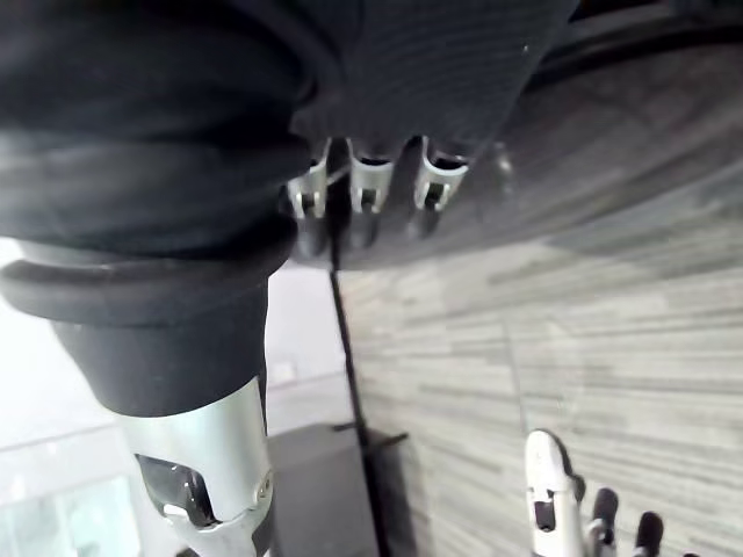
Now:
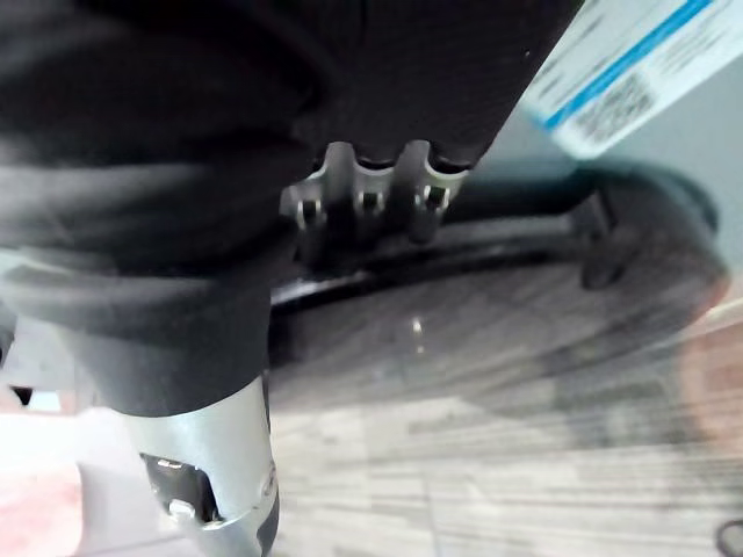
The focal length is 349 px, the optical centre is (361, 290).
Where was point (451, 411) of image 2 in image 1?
[534, 258]
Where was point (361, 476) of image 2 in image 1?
[441, 328]
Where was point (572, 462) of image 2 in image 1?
[662, 291]
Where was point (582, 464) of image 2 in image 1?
[673, 293]
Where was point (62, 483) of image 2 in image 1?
hidden
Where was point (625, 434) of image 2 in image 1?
[725, 257]
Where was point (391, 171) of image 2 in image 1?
on the gripper
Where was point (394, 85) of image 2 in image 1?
on the gripper
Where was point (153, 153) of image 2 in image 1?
on the gripper
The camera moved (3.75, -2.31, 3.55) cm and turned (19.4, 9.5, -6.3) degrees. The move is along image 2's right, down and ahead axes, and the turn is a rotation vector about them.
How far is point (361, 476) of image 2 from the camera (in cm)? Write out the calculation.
In image 1: (441, 328)
Lens distortion: small
Corrected for the turn = (441, 328) rotated by (-19.4, -9.5, 6.3) degrees = (375, 461)
Disparity in y = 461 - 476 = -15 px
Pixels from centre = 461 - 290 = 171 px
Depth = (focal length * move down - pixels from centre * move ahead) / disparity = (349 * (-2.31) - 171 * 3.55) / (-15) = (-806.19 - 607.05) / (-15) = -1413.24 / (-15) = 94.2 cm
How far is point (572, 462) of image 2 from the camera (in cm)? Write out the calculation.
In image 1: (662, 291)
Lens distortion: small
Corrected for the turn = (662, 291) rotated by (-19.4, -9.5, 6.3) degrees = (582, 436)
Disparity in y = 436 - 462 = -26 px
Pixels from centre = 436 - 290 = 146 px
Depth = (focal length * move down - pixels from centre * move ahead) / disparity = (349 * (-2.31) - 146 * 3.55) / (-26) = (-806.19 - 518.3) / (-26) = -1324.49 / (-26) = 50.9 cm
